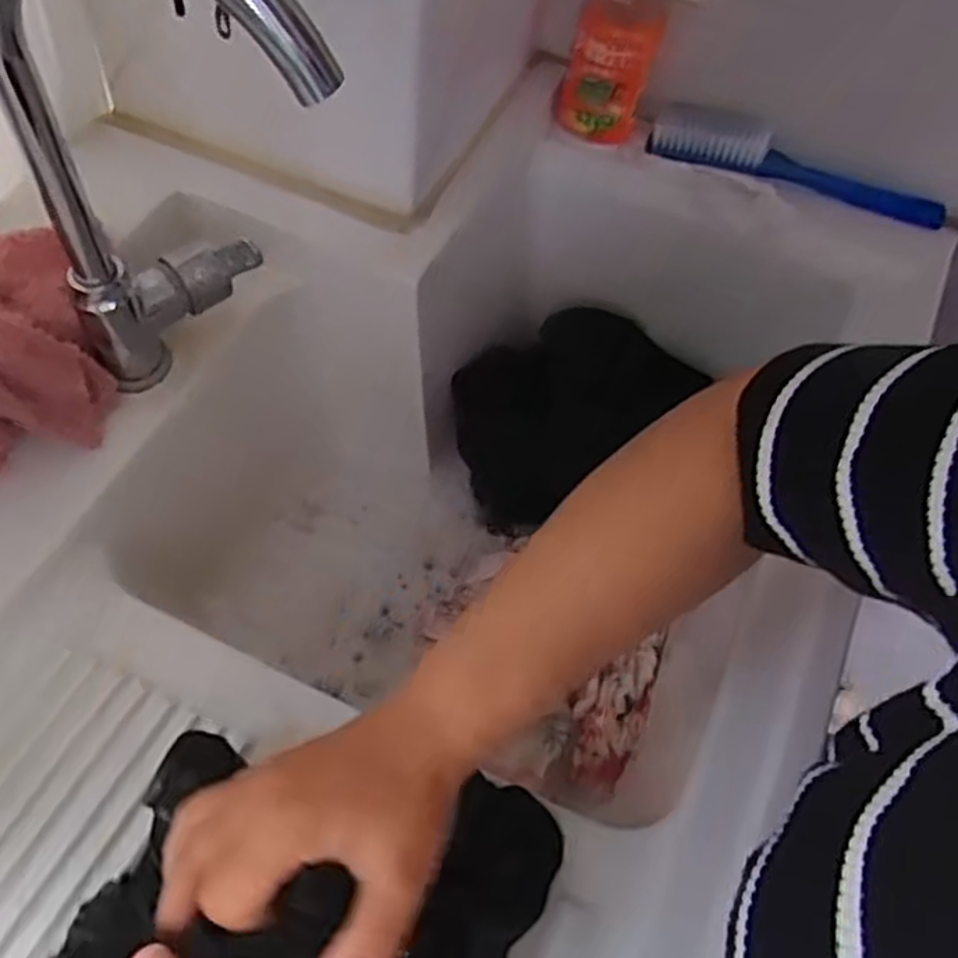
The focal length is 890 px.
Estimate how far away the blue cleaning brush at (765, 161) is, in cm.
70.5
